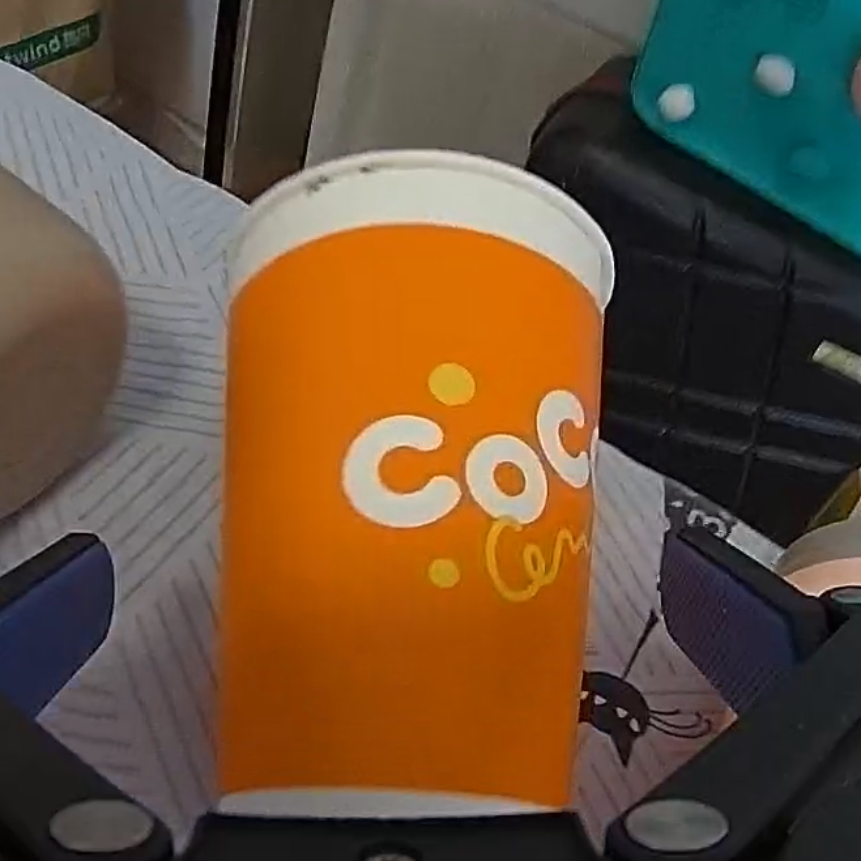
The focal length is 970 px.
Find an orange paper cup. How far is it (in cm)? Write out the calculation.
Pixel: (413, 302)
Edge pixels: (225, 479), (592, 490)
Apparent span = √((592 - 225)² + (490 - 479)²) = 367 px
Actual span ≈ 6.8 cm
Distance = focal length · actual span / apparent span = 970 · 6.8 / 367 = 18.0 cm
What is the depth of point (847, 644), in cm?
8.0
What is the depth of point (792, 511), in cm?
75.6
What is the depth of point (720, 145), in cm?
64.6
